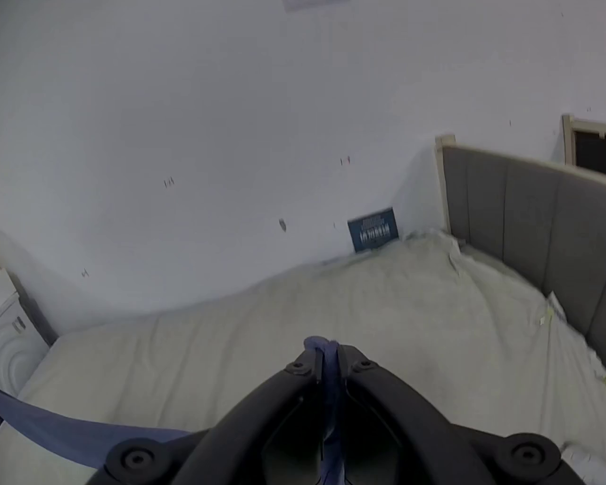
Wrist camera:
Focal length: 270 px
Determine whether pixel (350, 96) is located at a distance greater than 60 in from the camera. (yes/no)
No.
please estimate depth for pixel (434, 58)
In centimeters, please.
71.9 cm.
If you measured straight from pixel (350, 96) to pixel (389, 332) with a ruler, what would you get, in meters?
0.718 m.
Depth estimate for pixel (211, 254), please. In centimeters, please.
97.6 cm.
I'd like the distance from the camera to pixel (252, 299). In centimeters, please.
88.7 cm.
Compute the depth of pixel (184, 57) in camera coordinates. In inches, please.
27.7 in.
